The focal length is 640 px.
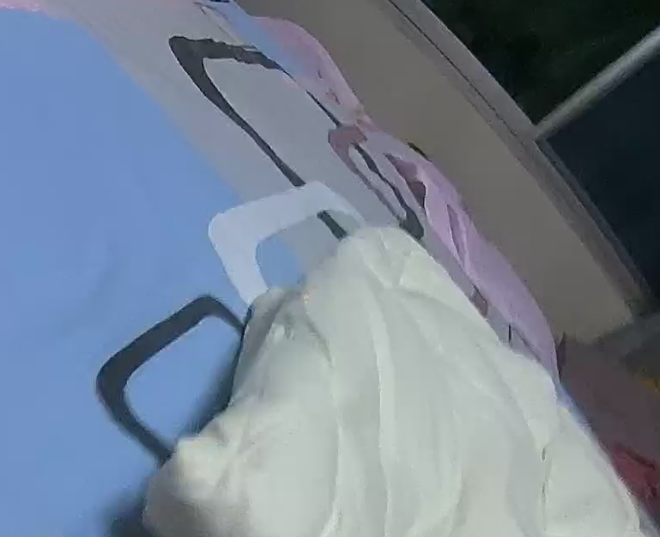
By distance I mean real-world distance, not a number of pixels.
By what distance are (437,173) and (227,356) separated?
0.849m

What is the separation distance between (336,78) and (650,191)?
1.263 metres

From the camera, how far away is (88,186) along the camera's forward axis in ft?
0.861

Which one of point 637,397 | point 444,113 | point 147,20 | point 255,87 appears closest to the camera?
point 147,20

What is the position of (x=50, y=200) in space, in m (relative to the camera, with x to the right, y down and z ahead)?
(-0.108, -0.030, 0.236)

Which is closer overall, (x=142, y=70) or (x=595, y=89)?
(x=142, y=70)

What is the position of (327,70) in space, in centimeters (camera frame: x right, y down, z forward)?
(0.2, -42.0, 130.7)

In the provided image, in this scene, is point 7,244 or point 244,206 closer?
point 7,244

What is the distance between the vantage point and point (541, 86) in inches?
78.14

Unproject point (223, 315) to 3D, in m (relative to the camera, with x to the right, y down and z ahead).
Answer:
(-0.047, 0.021, 0.281)

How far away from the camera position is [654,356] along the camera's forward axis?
2.017 meters

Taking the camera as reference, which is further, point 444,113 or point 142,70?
point 444,113

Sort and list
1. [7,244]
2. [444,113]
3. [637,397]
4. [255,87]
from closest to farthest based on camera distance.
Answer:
[7,244], [255,87], [637,397], [444,113]

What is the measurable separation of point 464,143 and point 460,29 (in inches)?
15.09

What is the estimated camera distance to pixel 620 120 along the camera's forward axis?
6.426 ft

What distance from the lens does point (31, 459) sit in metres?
0.154

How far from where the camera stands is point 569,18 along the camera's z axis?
190.8cm

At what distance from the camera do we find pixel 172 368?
0.231 m

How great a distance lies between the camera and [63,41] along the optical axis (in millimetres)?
332

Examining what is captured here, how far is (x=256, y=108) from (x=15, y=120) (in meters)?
0.283

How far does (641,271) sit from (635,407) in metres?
0.570

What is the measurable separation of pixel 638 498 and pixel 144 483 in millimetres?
1640

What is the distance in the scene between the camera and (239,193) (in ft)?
1.255
